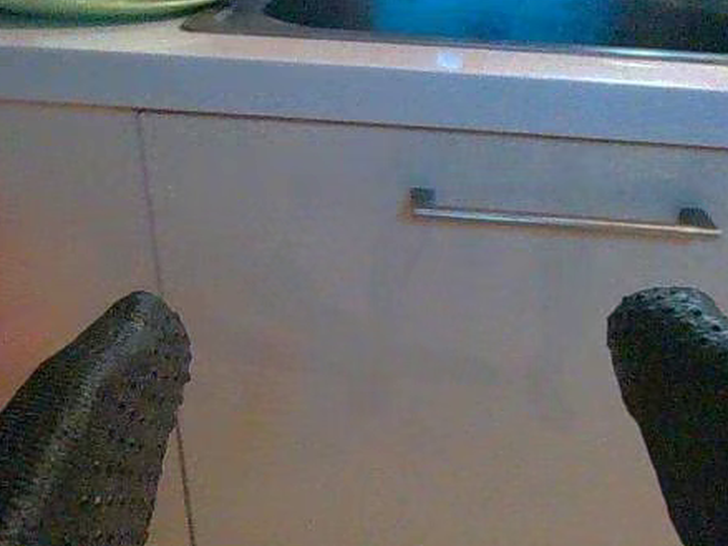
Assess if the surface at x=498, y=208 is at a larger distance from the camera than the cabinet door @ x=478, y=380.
No.
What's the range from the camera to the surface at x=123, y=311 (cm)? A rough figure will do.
The camera is 9 cm from the surface at x=123, y=311.
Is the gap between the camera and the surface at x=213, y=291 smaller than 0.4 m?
No.
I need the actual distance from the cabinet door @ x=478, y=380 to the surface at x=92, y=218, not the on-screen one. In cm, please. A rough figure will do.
32 cm or so.
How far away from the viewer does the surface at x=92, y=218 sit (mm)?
Around 476 mm.
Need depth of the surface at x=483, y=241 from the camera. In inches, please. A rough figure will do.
Around 18 in.
